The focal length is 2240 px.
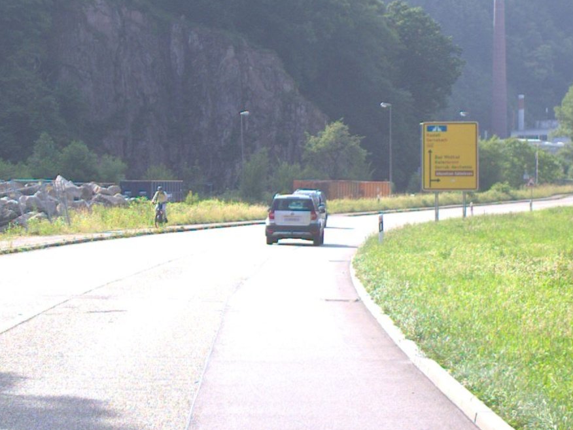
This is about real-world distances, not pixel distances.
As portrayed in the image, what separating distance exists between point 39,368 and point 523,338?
174 inches

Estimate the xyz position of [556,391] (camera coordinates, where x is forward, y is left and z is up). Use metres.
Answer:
(15.66, -1.87, -1.22)

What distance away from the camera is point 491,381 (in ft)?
56.4

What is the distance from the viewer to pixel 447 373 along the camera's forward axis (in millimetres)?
18940

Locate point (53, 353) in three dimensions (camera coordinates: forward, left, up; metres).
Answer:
(21.14, 2.20, -1.30)

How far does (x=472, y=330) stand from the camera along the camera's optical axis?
73.7 ft

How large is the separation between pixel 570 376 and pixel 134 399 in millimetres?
3229

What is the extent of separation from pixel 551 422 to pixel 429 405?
2.39 metres

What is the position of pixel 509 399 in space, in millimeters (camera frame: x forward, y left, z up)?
(15855, -1564, -1288)

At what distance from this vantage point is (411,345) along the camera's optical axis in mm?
23227

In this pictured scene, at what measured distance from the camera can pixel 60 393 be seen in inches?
673

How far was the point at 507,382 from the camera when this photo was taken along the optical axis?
1724cm

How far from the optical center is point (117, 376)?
1875 centimetres

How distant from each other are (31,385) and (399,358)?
15.4 feet

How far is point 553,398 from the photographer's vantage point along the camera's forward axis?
598 inches

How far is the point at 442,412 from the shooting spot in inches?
631
